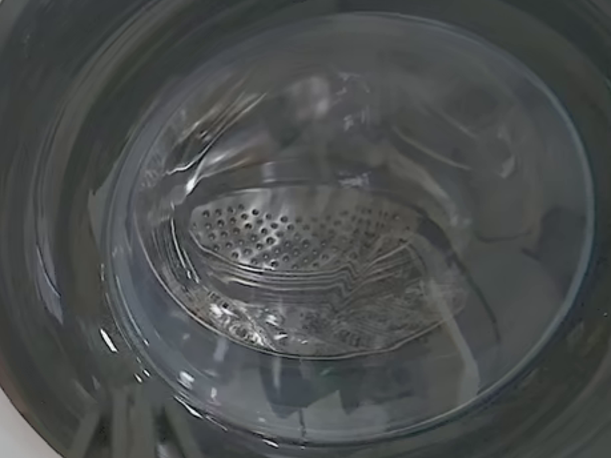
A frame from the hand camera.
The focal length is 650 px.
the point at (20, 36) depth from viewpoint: 40 cm
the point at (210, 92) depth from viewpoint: 46 cm
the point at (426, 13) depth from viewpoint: 43 cm
